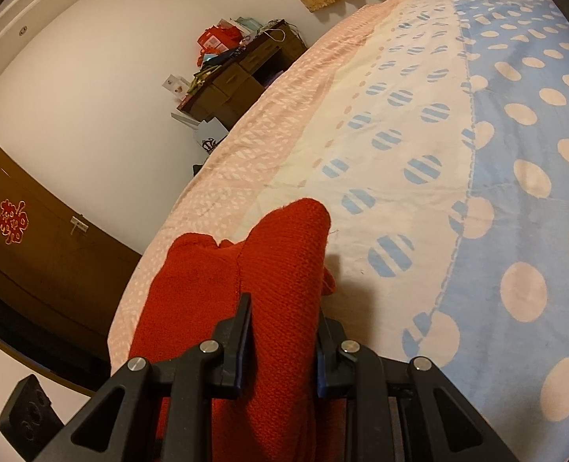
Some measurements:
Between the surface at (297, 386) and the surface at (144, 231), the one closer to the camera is the surface at (297, 386).
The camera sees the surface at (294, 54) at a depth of 175.2 cm.
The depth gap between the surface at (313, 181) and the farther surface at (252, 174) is 9.7 cm.
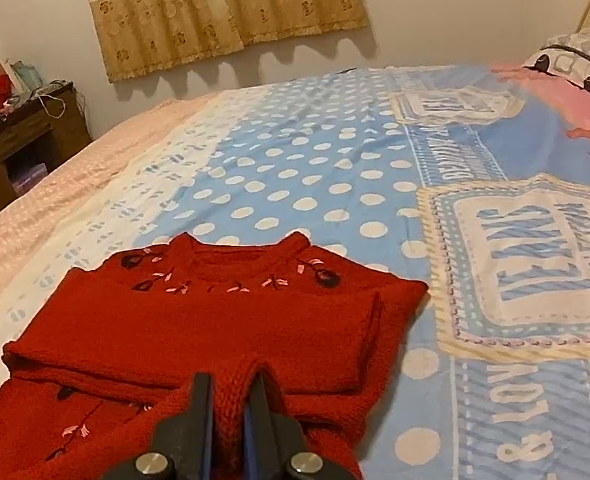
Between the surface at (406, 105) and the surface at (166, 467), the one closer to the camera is the surface at (166, 467).
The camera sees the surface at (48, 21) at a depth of 200.6 cm.
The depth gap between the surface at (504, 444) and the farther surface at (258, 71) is 191.4 cm.
